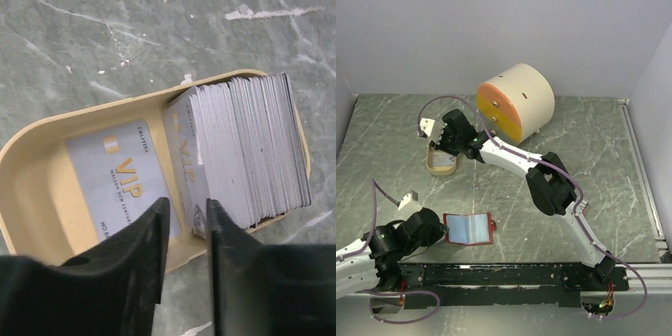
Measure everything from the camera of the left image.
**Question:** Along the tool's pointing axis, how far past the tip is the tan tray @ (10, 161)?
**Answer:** 23 mm

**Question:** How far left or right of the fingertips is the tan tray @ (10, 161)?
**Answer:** 95 mm to the left

